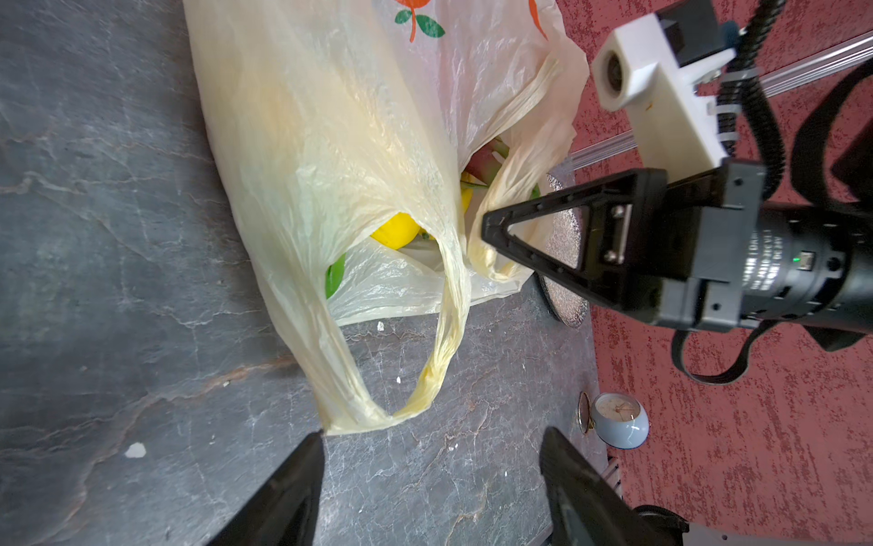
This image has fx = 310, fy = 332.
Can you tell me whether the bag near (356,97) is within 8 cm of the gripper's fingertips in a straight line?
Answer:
Nope
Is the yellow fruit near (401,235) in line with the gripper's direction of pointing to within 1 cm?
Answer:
Nope
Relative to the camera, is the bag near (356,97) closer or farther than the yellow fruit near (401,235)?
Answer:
Closer
